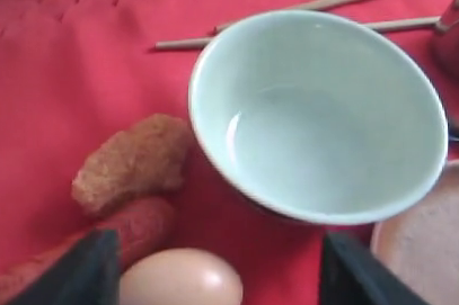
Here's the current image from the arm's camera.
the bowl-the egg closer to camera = The egg
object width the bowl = 5.0 inches
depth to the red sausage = 10.0 inches
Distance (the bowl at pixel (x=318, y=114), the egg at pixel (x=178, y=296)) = 5.6 inches
